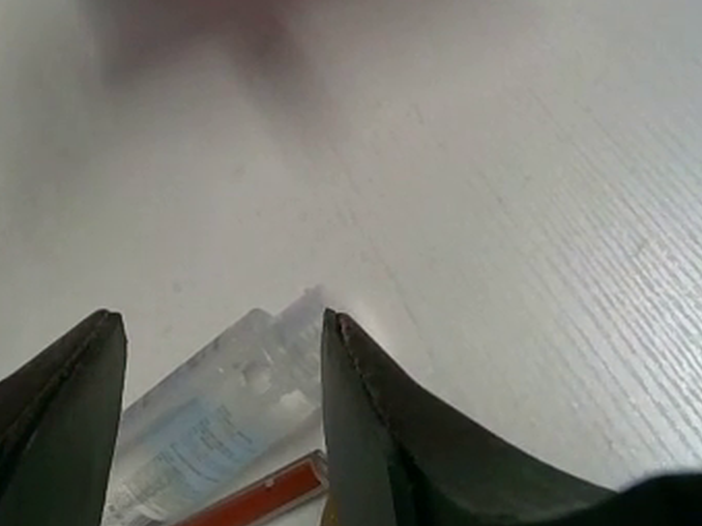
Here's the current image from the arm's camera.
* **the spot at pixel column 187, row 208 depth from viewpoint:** 34.0 centimetres
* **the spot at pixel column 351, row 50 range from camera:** 33.2 centimetres
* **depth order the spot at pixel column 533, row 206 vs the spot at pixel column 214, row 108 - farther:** the spot at pixel column 214, row 108
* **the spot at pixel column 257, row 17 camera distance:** 35.7 centimetres
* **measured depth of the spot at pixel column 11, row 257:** 37.2 centimetres
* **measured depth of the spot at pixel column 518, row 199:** 28.5 centimetres
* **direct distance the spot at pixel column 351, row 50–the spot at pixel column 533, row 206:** 10.3 centimetres
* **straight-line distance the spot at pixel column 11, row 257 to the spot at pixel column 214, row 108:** 12.3 centimetres
